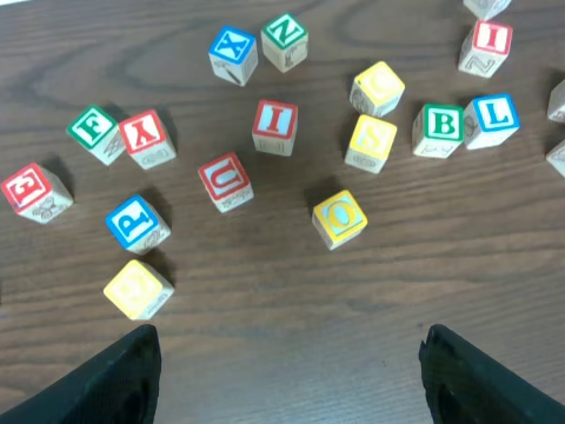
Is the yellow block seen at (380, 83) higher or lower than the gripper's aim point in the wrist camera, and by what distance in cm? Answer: 3.2 centimeters up
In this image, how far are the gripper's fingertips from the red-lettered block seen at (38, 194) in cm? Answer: 26.1 centimeters
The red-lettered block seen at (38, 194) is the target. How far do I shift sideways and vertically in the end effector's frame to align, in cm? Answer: 18.2 centimeters to the left / 3.8 centimeters down
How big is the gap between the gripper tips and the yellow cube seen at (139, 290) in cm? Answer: 19.2 centimeters
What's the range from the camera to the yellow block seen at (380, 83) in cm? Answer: 29.9 centimeters
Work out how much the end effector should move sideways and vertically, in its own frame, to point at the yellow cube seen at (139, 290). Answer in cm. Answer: 10.0 centimeters to the left / 8.9 centimeters down
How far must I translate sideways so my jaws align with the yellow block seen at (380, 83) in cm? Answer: 7.3 centimeters to the right
